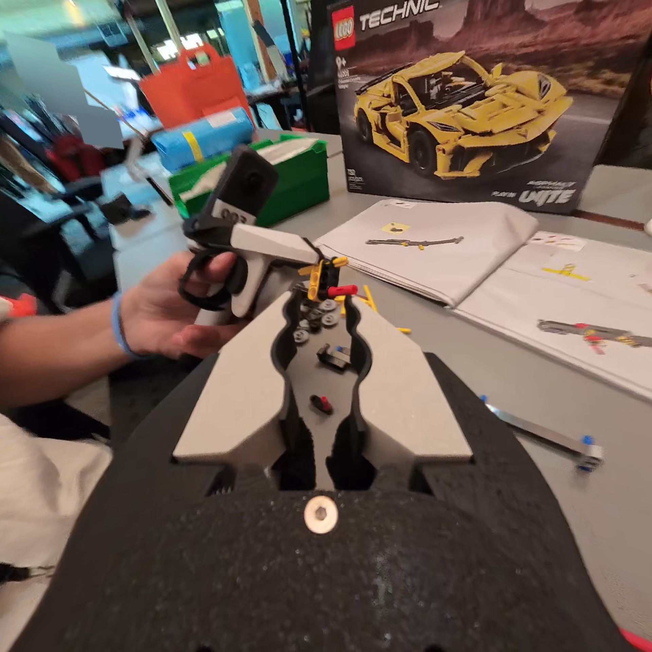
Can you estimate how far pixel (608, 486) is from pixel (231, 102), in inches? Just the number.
61.7

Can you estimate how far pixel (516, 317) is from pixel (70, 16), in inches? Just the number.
277.8

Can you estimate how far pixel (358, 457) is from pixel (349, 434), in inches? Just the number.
0.8

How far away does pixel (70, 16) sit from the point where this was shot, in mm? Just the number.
4002

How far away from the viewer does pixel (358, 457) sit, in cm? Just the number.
21.0

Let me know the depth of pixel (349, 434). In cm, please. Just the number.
22.6

